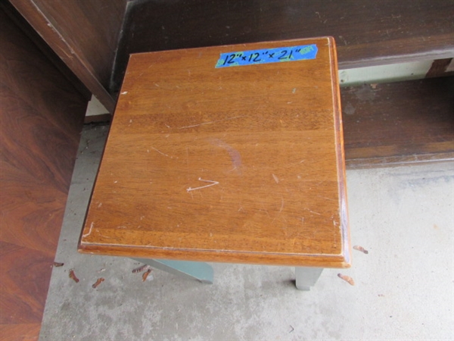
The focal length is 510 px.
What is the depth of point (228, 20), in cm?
86.8
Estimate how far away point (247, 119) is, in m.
0.711
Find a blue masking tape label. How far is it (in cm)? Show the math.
Location: (268, 55)
Endpoints: (217, 61), (318, 50)
Size in the image = sqrt((318 - 217)**2 + (61 - 50)**2) = 102 px
Real size ~ 15.0 cm
Depth = focal length * real size / size in the image = 510 * 15.0 / 102 = 75.0 cm
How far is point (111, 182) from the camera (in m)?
0.709
